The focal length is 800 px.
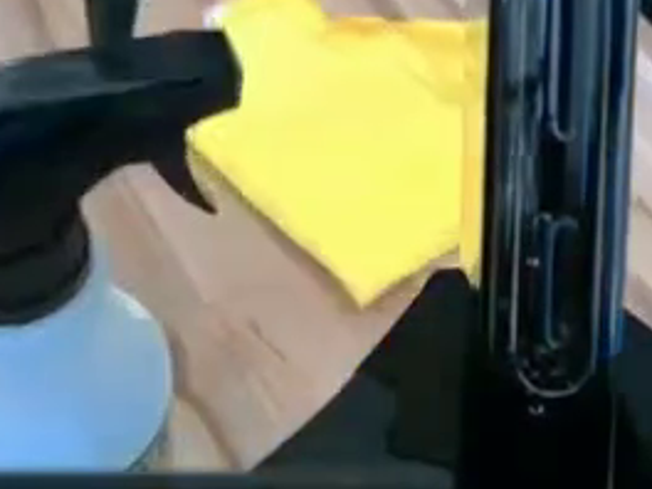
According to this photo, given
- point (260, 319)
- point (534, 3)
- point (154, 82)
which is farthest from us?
point (260, 319)

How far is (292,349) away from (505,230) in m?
0.34

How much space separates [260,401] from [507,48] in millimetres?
341

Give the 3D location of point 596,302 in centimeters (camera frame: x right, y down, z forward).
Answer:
(2.4, 0.5, 6.8)

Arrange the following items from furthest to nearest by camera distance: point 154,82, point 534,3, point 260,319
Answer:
point 260,319 > point 154,82 > point 534,3

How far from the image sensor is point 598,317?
0.225ft

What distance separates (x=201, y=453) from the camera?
1.234 feet

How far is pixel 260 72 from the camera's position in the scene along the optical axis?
19.29 inches

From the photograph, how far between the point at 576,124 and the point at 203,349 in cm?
35.1

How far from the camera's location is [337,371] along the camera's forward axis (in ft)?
1.32

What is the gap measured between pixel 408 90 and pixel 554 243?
1.441 feet

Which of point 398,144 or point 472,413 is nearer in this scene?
point 472,413

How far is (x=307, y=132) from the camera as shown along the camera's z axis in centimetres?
47.0

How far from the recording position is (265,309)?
1.369 ft

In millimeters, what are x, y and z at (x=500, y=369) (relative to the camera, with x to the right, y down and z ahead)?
(16, 11, 71)

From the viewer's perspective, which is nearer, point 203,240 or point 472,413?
point 472,413

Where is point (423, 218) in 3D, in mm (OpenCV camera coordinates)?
(56, -15, 448)

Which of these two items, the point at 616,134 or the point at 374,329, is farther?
the point at 374,329

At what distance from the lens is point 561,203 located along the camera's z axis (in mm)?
67

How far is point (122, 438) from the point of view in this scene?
9.93 inches

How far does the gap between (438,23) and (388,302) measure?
219mm

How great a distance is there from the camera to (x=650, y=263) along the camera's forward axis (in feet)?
1.53

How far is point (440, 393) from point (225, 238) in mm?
373
